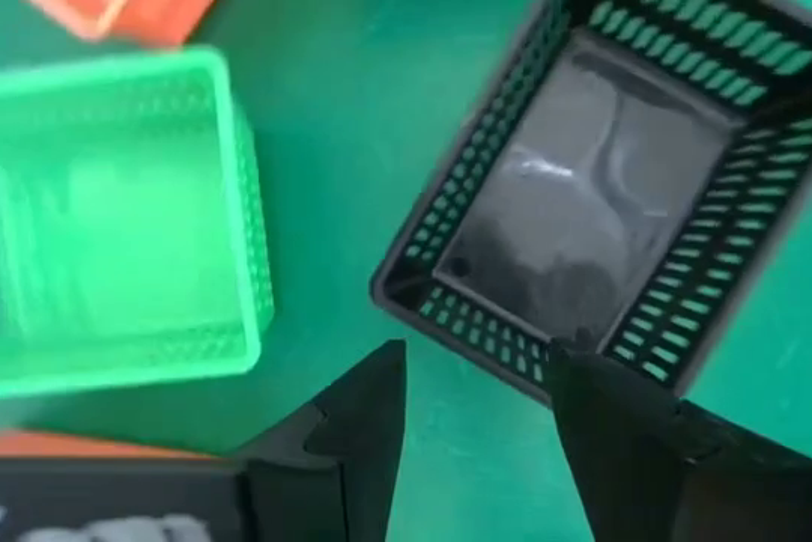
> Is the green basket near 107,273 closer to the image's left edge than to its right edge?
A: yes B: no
A
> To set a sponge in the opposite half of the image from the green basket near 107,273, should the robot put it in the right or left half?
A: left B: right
B
